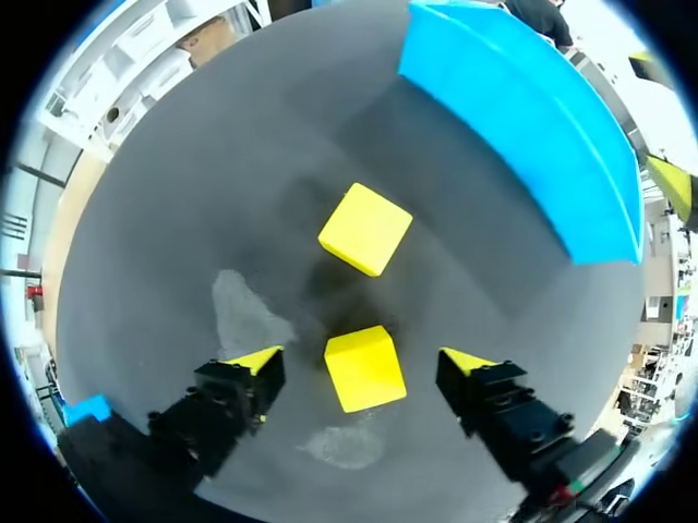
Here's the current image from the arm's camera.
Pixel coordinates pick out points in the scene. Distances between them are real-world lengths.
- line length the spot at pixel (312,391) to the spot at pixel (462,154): 18.1 cm
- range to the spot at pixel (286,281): 12.1 cm
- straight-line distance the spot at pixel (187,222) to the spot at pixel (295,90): 12.2 cm
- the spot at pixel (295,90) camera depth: 13.0 cm
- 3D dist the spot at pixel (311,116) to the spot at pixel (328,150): 3.4 cm
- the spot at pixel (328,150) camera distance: 12.8 cm
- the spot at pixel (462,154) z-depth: 13.4 cm
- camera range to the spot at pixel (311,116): 12.9 cm
